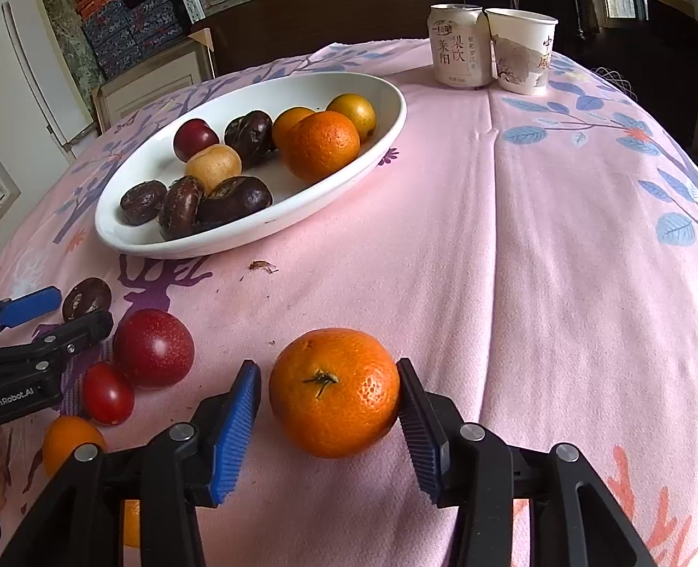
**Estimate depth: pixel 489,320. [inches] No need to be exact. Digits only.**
5

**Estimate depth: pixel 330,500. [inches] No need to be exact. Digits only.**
4

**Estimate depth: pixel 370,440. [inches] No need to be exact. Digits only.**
4

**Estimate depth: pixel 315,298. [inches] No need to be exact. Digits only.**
6

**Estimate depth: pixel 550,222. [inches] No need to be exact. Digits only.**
6

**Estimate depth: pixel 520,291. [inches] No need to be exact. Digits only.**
5

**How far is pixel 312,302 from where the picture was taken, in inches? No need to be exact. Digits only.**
6

